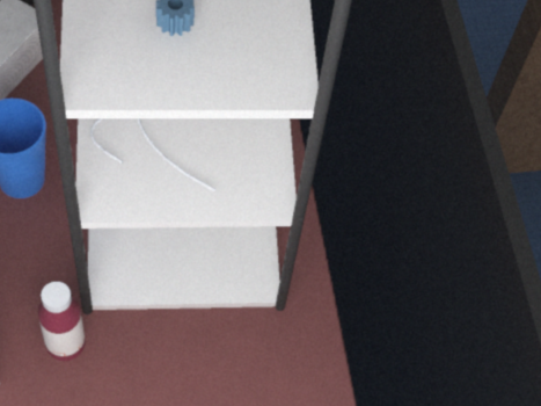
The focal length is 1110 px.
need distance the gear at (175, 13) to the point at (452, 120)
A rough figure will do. Roughly 0.5 m
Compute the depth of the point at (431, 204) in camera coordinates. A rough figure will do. Roughly 1.4 m
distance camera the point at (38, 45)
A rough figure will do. Roughly 1.5 m
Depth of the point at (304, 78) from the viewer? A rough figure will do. Roughly 1.0 m
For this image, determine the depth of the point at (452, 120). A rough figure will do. Roughly 1.3 m
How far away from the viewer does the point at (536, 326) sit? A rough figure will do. Roughly 1.1 m
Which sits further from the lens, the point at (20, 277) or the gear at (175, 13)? The point at (20, 277)
